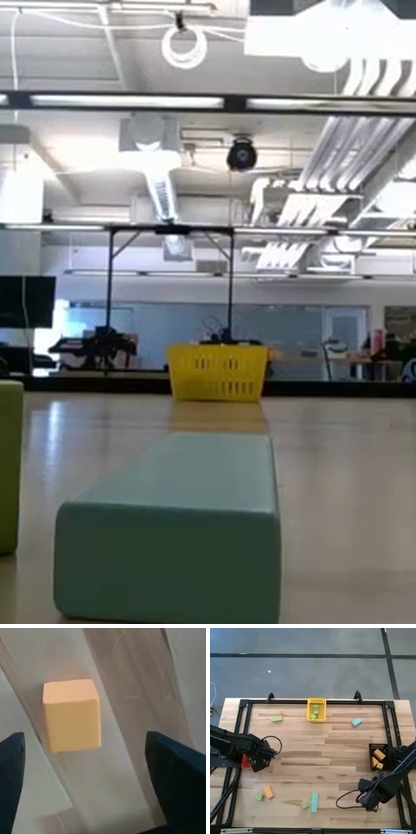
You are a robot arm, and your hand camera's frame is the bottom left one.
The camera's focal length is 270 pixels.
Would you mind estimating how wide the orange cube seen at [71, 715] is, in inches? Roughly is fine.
1
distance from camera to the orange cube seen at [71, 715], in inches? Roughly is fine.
5
